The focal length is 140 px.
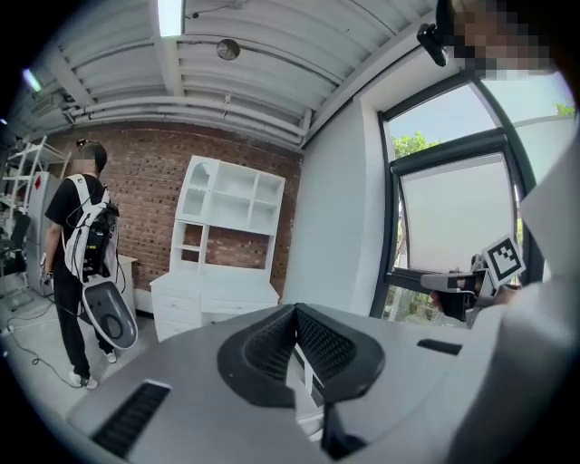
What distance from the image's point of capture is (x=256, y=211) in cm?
155.0

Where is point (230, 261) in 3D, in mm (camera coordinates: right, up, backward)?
(-719, -323, -1507)

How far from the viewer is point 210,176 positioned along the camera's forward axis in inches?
44.62

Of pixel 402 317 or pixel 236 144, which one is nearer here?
pixel 402 317

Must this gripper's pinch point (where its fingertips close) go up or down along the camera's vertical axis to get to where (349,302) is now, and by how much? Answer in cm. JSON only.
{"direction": "down", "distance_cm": 37.3}

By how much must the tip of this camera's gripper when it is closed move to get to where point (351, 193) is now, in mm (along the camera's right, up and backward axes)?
(417, 344, -803)

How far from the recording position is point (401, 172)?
81.5 centimetres

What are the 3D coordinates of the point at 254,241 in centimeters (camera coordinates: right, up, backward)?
(-45.7, -9.2, -161.9)

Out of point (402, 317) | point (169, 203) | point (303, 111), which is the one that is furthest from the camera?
point (303, 111)

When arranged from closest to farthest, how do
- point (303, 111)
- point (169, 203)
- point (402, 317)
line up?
point (402, 317), point (169, 203), point (303, 111)

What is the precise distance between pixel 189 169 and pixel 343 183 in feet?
4.571

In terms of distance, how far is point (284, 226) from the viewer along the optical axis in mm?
1770

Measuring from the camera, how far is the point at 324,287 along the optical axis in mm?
1016

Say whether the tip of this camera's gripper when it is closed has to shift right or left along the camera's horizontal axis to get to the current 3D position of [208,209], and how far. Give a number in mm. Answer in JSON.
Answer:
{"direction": "left", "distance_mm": 793}

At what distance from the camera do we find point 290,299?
1.525 m

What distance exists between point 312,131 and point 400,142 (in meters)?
1.093

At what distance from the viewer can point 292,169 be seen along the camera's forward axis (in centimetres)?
181.5

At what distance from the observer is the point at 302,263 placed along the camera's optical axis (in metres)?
1.416

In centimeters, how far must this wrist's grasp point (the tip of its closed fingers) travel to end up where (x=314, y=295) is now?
113.0

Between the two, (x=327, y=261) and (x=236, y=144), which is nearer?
(x=327, y=261)

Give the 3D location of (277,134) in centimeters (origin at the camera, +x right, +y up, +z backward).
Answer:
(-17.2, 120.9, -143.9)

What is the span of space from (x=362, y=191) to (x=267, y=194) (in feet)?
3.630

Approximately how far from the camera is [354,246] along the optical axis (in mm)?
818

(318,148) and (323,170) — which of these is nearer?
(323,170)

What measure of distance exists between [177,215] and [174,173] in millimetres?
663

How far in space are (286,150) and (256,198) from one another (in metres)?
0.882

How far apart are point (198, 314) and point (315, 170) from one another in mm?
1768
